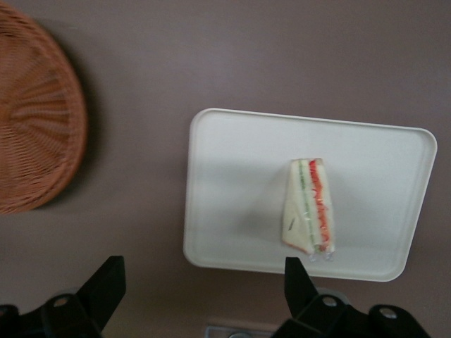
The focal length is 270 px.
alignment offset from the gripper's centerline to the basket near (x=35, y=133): Left by 11.0 inches, up by 2.7 inches
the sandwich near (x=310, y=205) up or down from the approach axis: Down
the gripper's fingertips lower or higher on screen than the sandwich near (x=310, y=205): Lower
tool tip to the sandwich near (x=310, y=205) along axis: 8.7 inches
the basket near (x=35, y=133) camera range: 16.4 inches
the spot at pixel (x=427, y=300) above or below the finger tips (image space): Below
